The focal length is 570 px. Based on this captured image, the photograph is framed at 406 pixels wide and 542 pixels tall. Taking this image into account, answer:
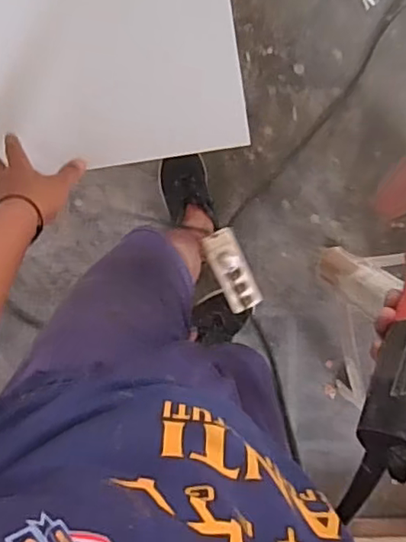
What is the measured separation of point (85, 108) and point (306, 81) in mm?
721

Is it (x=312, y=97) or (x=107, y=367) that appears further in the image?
(x=312, y=97)

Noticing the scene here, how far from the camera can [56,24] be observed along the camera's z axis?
2.126ft

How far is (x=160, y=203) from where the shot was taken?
1292mm

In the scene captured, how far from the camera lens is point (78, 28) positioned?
655mm

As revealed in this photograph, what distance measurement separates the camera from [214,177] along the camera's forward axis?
1238 mm

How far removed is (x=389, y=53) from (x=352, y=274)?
0.515 meters

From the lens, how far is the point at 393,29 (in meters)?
1.241

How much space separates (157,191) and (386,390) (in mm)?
931

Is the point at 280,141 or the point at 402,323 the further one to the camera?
the point at 280,141

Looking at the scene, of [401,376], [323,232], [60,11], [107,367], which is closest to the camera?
[401,376]

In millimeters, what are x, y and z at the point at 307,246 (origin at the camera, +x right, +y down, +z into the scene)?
(236, -58, 1312)

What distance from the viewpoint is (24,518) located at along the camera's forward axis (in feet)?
0.694

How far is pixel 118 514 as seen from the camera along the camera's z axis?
24.1 centimetres

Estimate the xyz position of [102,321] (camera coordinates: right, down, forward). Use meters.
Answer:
(-0.103, 0.050, 0.592)

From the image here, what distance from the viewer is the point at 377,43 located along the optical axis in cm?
124.7

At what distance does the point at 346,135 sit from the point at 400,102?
14.4 cm

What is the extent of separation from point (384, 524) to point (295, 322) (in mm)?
447

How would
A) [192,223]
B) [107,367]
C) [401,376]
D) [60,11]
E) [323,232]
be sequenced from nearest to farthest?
[401,376] → [107,367] → [60,11] → [192,223] → [323,232]

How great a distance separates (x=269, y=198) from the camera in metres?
1.289

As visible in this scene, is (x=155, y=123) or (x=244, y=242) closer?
(x=155, y=123)

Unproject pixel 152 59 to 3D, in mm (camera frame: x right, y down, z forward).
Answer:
(-63, -260, 677)

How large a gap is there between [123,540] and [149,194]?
1095mm
